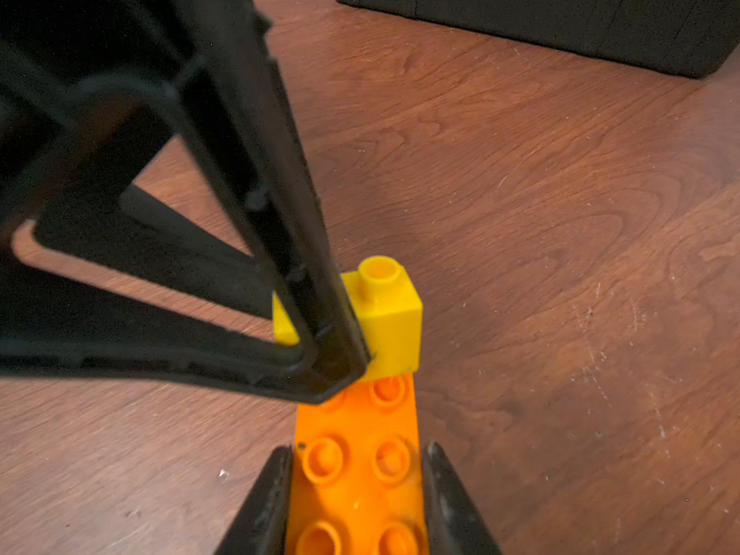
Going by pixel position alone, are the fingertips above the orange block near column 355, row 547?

yes

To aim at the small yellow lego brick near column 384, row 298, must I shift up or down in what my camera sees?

up

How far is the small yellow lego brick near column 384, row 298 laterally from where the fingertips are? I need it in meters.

right 0.005

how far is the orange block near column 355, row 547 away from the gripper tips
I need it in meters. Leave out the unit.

0.018

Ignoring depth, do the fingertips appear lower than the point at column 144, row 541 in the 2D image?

no

